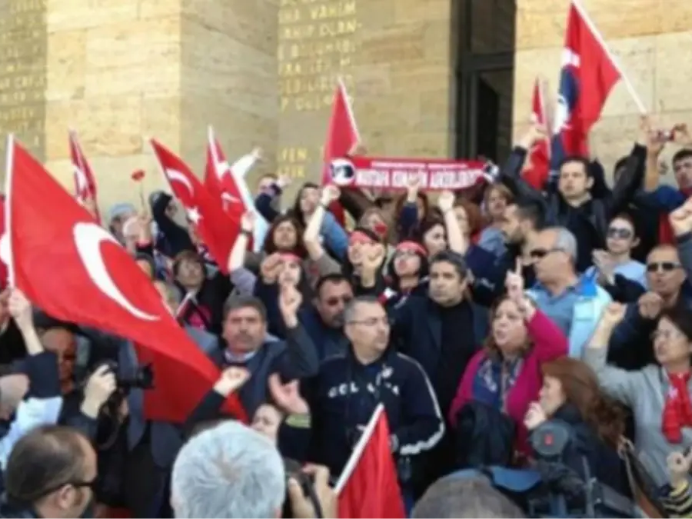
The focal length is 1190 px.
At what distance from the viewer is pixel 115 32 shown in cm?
1015

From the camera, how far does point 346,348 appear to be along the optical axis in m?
5.30

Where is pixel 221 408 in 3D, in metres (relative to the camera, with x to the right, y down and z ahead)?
(-0.46, 0.56, 4.45)

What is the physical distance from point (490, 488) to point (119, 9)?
328 inches

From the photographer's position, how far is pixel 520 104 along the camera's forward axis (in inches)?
323

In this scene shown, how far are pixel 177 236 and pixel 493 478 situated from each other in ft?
20.5

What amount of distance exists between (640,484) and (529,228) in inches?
97.2

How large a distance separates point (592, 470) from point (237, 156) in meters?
7.25

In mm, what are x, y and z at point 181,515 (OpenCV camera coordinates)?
(-370, 575, 2689)

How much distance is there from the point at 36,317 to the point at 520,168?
3310 mm

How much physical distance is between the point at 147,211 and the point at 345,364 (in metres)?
4.78

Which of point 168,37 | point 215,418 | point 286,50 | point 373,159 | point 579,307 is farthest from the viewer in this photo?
point 286,50

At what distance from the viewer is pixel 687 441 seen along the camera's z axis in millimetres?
4497

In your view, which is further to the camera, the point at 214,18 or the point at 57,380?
the point at 214,18

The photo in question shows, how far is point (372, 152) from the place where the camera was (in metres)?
12.9

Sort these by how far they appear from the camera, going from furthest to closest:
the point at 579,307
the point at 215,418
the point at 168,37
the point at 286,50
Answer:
the point at 286,50 > the point at 168,37 > the point at 579,307 > the point at 215,418

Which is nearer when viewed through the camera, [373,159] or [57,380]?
[57,380]

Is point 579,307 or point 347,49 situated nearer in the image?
point 579,307

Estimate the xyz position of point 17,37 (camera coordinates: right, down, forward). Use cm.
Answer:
(-417, -282, 1524)

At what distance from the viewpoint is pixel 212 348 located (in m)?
5.54

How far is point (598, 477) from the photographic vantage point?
4.02 m

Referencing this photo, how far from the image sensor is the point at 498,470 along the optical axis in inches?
119

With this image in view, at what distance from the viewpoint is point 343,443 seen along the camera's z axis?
492 centimetres
